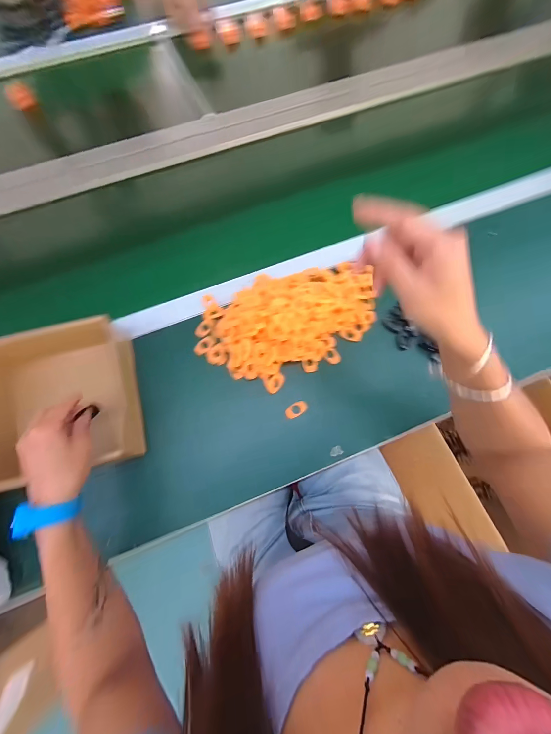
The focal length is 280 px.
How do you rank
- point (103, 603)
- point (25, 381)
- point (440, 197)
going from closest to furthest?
1. point (103, 603)
2. point (25, 381)
3. point (440, 197)

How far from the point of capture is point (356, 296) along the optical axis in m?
0.447

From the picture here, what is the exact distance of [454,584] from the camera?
0.633ft

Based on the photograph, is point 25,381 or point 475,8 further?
point 475,8

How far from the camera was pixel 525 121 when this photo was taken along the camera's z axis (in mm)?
1357

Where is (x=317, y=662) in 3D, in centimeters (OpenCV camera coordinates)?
(2.9, 20.7, 19.7)

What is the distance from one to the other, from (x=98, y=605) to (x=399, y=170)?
2.604 m

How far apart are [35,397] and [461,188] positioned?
2403mm

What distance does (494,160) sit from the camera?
1582 mm

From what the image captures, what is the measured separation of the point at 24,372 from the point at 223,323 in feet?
0.977

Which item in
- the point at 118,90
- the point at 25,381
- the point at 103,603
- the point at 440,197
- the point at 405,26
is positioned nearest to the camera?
the point at 103,603

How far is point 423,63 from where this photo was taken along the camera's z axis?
129.6cm

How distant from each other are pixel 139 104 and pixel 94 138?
1.090 ft

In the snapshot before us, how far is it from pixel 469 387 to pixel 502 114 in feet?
6.411

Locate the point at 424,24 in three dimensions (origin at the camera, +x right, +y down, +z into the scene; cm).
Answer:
(62.6, -144.4, 118.6)

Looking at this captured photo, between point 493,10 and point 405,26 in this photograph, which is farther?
point 405,26

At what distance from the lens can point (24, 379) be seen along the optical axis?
1.358 feet

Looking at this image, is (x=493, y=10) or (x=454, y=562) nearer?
(x=454, y=562)

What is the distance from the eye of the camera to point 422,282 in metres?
0.224

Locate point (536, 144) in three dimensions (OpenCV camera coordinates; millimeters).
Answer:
(1276, -1088, 1374)

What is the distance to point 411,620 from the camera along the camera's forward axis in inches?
7.66

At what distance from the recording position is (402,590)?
214 mm

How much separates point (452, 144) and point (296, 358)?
209.2 cm
